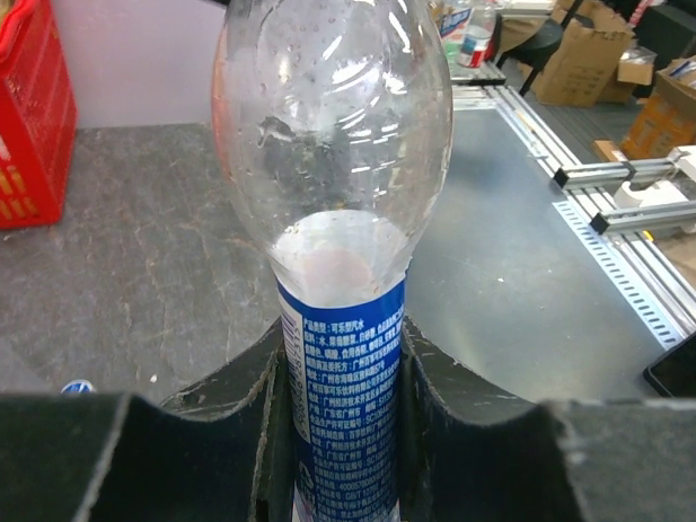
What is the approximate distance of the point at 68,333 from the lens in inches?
19.06

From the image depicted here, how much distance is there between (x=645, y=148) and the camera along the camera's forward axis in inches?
86.68

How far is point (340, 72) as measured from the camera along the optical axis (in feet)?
0.27

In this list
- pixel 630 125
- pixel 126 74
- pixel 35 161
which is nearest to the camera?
pixel 35 161

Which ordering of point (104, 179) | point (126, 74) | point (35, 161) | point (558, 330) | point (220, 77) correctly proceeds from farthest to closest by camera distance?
1. point (126, 74)
2. point (104, 179)
3. point (558, 330)
4. point (35, 161)
5. point (220, 77)

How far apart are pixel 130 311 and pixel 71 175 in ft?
0.88

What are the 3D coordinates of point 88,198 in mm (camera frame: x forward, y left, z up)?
(614, 361, 86)

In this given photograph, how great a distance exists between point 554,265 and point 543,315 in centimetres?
10.0

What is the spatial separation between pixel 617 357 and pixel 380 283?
22.76 inches

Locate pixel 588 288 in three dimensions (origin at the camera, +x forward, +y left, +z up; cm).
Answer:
(61.8, -34.1, -3.8)

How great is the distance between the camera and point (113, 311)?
19.99 inches

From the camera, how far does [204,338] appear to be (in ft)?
1.64

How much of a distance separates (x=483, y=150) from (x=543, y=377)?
1.466 feet

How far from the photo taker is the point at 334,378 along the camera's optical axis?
0.09 metres

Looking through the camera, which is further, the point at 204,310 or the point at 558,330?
the point at 558,330

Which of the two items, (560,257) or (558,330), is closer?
(558,330)

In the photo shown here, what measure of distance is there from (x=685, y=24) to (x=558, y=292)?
2978 mm

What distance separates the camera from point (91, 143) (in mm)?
689

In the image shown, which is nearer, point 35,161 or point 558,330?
point 35,161

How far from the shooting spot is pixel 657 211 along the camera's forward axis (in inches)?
28.04

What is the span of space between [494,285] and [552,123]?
2.20m

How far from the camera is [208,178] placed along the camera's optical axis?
670mm

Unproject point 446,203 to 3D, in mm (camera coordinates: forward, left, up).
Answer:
(698, -155, 91)
